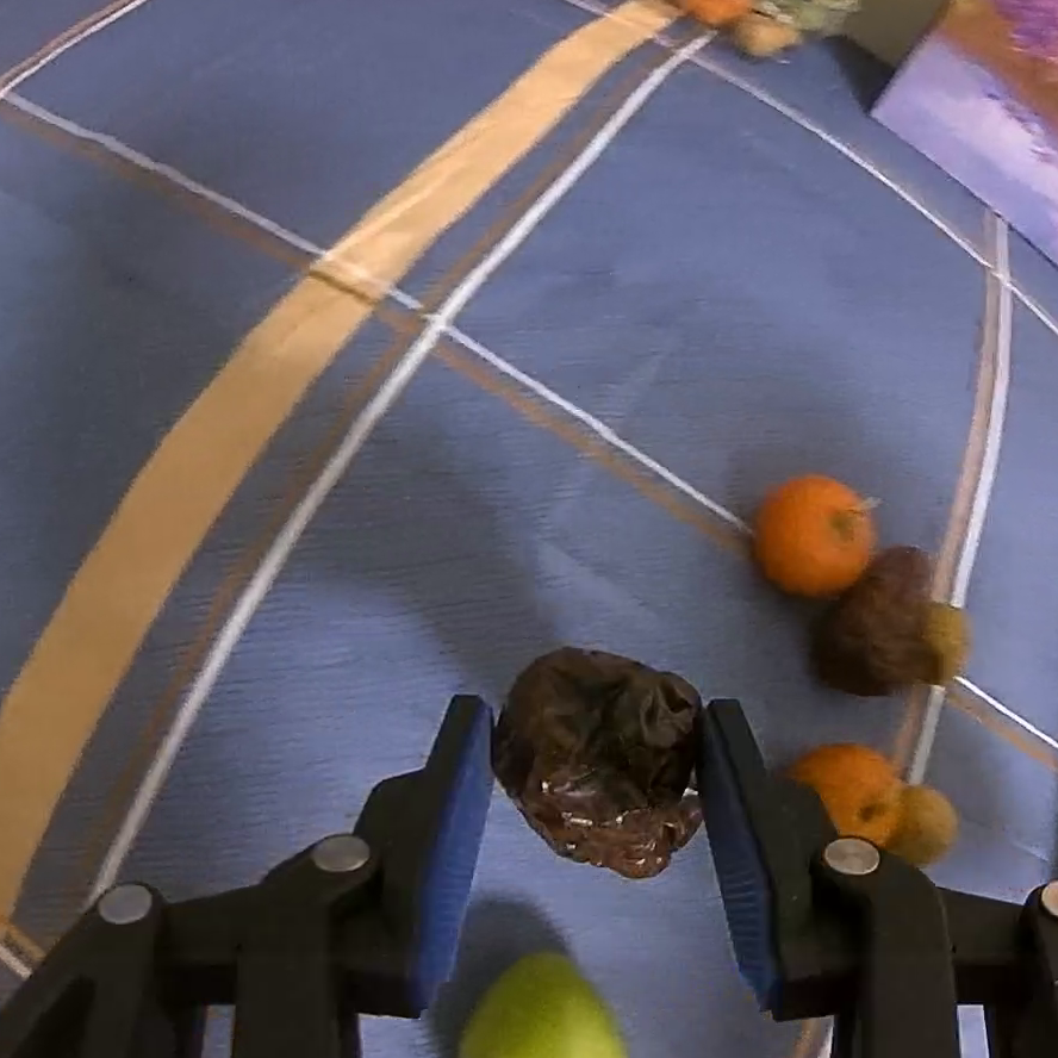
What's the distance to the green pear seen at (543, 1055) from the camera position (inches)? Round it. about 5 inches
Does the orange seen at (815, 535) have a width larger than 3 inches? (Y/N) N
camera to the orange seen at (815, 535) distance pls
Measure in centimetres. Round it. about 20 centimetres
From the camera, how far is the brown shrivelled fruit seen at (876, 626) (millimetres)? about 196 millimetres
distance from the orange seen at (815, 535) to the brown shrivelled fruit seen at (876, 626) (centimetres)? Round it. about 3 centimetres
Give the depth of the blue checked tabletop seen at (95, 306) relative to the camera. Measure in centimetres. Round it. about 18 centimetres
